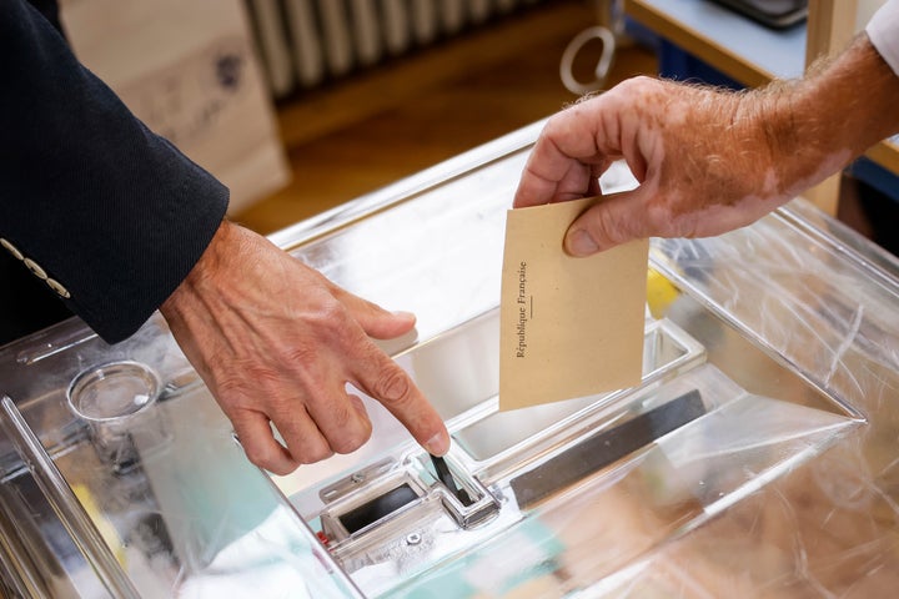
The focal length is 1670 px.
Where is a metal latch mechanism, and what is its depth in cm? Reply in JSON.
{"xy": [403, 497], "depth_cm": 113.6}
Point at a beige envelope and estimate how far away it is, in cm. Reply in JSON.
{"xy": [567, 311], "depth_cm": 110.3}
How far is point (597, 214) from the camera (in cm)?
107.2
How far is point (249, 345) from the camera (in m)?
1.143
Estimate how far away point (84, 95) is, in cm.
113.3
